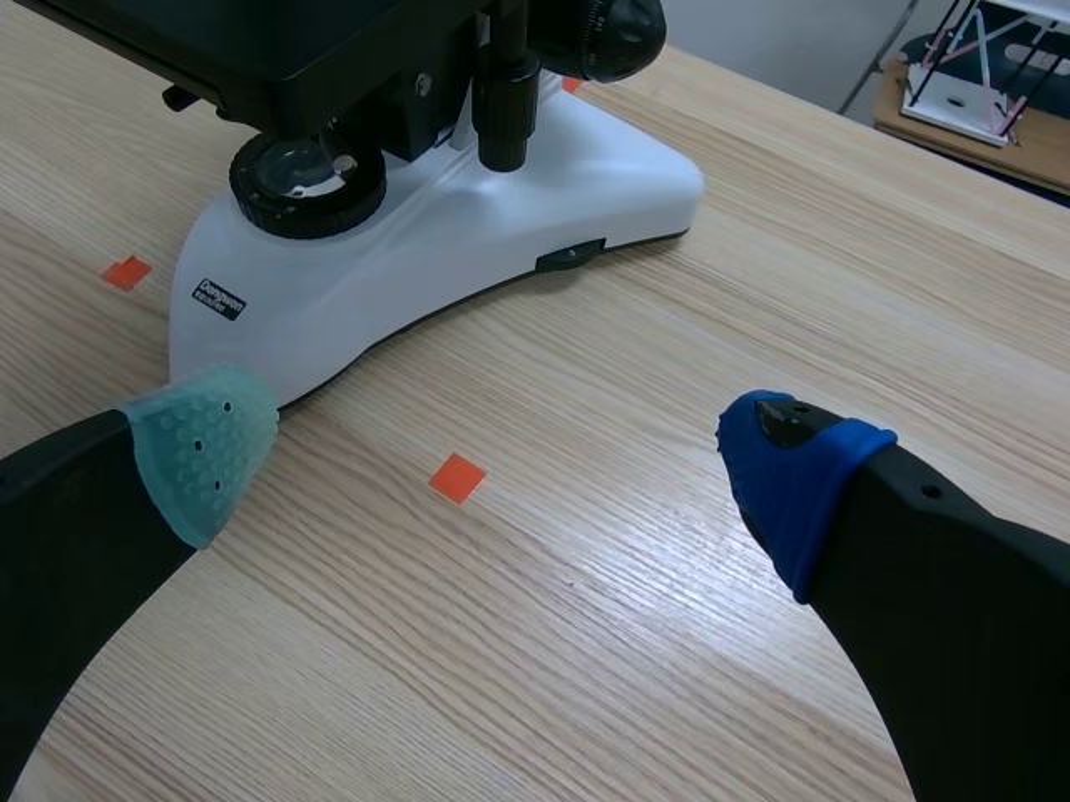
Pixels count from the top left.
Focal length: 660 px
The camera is 11 inches above the work surface.
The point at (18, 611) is 8 inches above the work surface.
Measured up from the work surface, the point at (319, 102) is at 7 inches.
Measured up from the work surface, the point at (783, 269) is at 0 inches.
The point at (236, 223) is 3 inches above the work surface.
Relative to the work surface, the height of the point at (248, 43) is 7 inches.
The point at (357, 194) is 3 inches above the work surface.
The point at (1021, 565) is 9 inches above the work surface.
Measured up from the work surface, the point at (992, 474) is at 0 inches.
